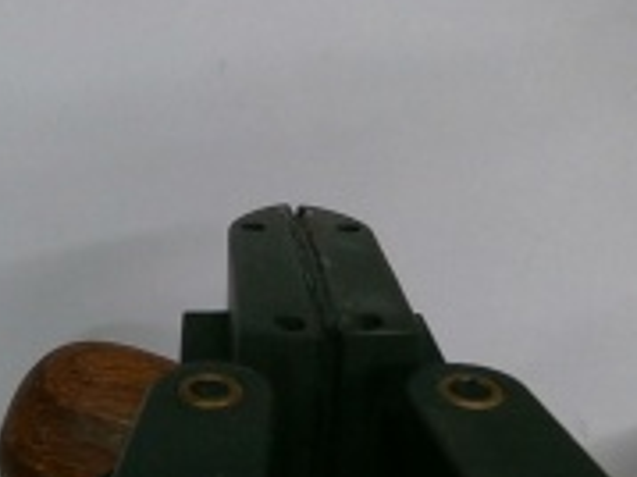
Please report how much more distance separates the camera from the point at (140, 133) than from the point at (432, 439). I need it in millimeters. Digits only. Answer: 90
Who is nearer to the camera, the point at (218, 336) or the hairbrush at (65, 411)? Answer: point at (218, 336)
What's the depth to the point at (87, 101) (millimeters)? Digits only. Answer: 159
